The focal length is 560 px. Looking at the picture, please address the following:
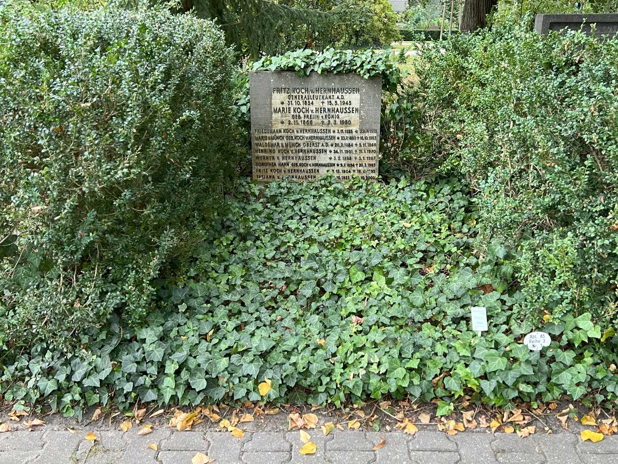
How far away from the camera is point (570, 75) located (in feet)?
12.9

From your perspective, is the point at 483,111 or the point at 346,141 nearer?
the point at 483,111

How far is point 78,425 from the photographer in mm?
3058

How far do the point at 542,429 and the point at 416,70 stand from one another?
14.5ft

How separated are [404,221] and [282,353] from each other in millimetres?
1910

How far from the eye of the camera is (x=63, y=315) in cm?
317

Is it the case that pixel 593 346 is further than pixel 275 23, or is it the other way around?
pixel 275 23

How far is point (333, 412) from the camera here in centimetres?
313

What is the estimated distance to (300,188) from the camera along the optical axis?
5.56m

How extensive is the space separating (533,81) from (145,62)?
247 cm

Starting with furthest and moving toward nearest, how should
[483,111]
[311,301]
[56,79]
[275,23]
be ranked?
[275,23] → [483,111] → [311,301] → [56,79]

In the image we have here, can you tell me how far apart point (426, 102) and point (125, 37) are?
10.8 ft

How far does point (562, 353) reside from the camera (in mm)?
3147

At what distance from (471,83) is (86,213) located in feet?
12.1

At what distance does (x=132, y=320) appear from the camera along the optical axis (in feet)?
11.0

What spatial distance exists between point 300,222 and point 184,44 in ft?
5.77

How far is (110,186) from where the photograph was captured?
3232 millimetres

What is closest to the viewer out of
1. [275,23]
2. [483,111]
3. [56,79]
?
[56,79]

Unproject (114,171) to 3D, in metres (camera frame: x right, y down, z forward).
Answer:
(-1.06, -0.33, 3.06)

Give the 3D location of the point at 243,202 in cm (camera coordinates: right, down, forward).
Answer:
(-63, -29, 535)

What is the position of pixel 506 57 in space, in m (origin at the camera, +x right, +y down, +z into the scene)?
(1.61, -1.42, 4.51)

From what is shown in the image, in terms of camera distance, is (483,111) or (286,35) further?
(286,35)

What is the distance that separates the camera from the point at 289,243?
453 cm
